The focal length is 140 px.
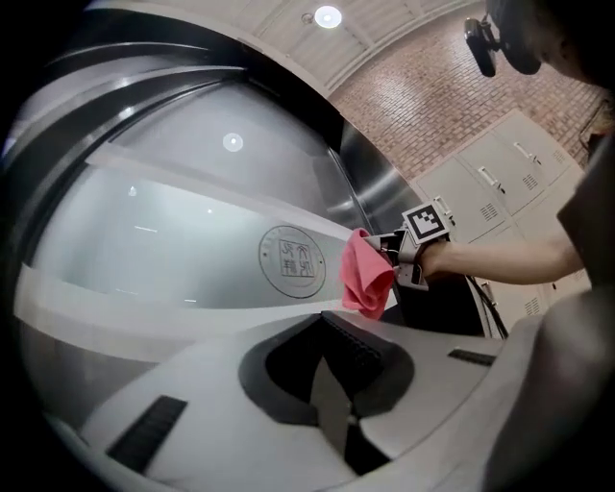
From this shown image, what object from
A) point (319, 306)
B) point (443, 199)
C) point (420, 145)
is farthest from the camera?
point (420, 145)

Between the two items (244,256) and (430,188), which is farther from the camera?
(430,188)

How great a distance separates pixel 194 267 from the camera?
0.12 metres

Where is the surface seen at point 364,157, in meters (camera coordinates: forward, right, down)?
(0.682, 0.272, -0.459)

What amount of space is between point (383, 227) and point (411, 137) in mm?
1188

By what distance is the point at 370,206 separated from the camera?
0.59 meters

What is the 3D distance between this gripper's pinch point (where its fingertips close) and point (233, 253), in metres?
0.11

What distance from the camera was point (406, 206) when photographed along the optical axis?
506 mm

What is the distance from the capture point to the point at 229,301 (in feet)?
0.41

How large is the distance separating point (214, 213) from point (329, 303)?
0.644ft

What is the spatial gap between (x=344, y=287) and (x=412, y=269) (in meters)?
0.13

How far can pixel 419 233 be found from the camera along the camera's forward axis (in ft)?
0.67

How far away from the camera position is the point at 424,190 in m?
0.58

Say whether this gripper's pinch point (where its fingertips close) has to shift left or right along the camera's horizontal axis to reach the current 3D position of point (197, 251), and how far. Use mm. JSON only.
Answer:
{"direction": "left", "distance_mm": 127}

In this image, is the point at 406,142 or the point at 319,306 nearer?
the point at 319,306

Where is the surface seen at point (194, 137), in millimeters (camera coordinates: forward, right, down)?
(185, -217, -193)

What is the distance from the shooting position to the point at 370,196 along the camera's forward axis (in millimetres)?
606

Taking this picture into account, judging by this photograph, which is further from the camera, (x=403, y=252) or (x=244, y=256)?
(x=403, y=252)

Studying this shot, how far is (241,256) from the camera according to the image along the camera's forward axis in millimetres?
154

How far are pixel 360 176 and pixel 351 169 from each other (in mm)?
79

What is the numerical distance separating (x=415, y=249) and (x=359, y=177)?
574 mm

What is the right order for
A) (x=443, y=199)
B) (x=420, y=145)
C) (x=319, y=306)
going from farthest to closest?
(x=420, y=145) → (x=443, y=199) → (x=319, y=306)

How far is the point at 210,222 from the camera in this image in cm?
14.9

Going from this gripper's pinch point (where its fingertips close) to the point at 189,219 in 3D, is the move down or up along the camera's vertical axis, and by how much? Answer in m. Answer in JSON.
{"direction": "up", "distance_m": 0.080}

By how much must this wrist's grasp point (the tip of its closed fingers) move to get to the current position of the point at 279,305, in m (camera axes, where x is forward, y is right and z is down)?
(0.045, -0.047, 0.017)

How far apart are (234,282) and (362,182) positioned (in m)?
0.69

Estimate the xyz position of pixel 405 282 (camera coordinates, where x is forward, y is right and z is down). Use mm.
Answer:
(237, 169, 72)
